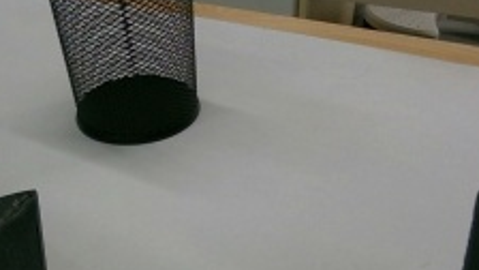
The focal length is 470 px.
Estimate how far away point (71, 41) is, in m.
0.253
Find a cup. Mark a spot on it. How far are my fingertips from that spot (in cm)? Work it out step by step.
Where the fingertips would meet: pixel (247, 206), depth ≈ 11.2 cm
Cup: pixel (127, 41), depth ≈ 24.6 cm
Ahead = object depth - fingertip depth = 24.6 - 11.2 = 13.4 cm
Right of the fingertips ≈ -5.3 cm
Down from the fingertips ≈ -7.9 cm
Distance = sqrt(ahead^2 + right^2 + down^2) = sqrt(13.4^2 + (-5.3)^2 + (-7.9)^2) = 16.4 cm
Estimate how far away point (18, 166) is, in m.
0.272
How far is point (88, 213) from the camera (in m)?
0.237
